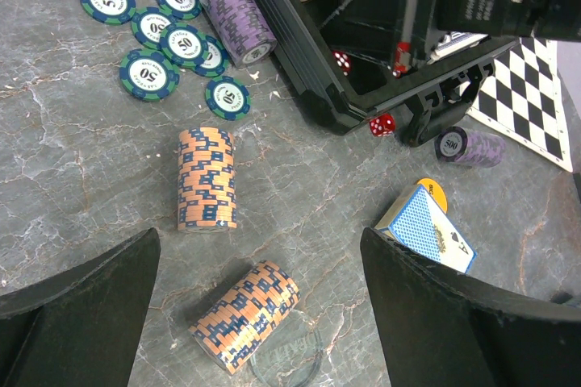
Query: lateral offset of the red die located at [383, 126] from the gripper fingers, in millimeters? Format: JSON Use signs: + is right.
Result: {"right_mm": 123}
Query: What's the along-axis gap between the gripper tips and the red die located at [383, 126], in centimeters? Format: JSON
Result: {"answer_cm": 19.5}
